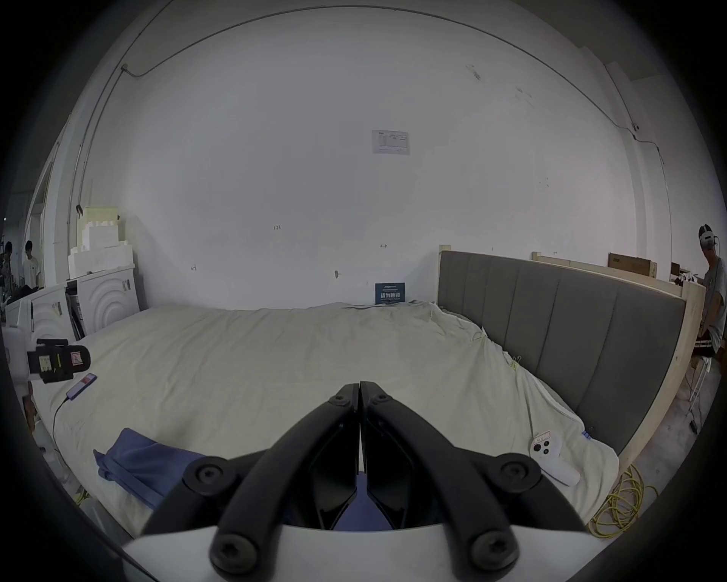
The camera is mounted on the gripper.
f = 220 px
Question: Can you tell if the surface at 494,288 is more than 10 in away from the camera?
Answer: Yes

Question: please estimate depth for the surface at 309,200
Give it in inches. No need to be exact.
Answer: Looks like 44 in.

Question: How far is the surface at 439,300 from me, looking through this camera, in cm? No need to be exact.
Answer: About 114 cm.

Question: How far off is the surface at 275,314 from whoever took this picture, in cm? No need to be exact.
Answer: 105 cm or so.

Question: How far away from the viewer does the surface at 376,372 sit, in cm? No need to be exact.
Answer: It's roughly 55 cm from the lens.

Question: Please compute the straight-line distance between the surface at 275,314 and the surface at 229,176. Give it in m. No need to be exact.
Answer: Roughly 0.92 m.

